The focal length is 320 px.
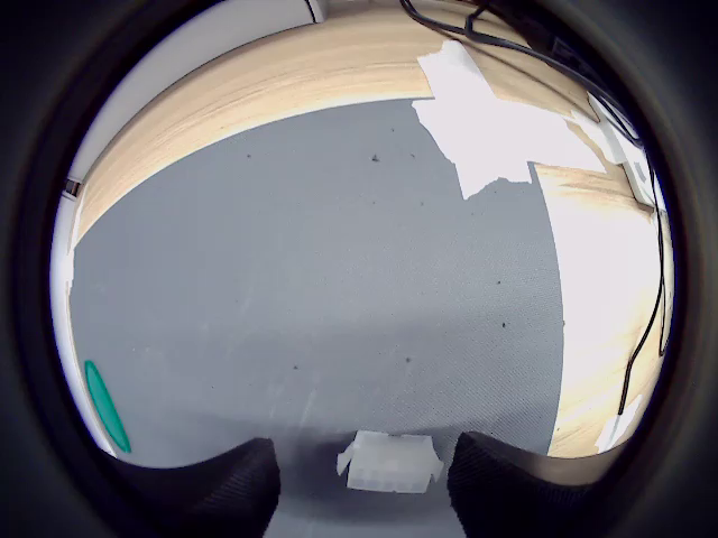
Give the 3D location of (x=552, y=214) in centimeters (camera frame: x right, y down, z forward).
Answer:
(6.8, -2.3, 9.1)

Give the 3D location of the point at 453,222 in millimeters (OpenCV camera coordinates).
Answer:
(28, -17, 95)

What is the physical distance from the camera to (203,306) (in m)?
0.103

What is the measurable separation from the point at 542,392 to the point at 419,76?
13.3 cm

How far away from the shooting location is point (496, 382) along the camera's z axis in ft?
0.288

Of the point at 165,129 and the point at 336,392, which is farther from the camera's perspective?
the point at 165,129

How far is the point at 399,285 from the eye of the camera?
0.095 metres

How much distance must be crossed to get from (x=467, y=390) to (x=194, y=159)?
14.2cm

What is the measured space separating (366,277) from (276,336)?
0.113 ft

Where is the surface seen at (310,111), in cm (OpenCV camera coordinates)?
(-2.0, -6.5, 10.6)

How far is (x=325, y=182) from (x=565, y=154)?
0.334 feet

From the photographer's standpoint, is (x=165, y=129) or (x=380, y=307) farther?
(x=165, y=129)

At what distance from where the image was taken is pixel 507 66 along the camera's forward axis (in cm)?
9.9

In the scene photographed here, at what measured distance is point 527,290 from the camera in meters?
0.090

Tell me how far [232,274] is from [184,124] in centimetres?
9.7

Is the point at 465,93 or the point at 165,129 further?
the point at 165,129

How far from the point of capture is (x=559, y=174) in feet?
0.300

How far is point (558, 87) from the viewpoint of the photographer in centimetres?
9.4

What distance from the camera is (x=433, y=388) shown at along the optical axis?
90mm

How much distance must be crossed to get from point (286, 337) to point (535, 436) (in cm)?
10.0

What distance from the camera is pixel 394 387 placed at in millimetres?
92
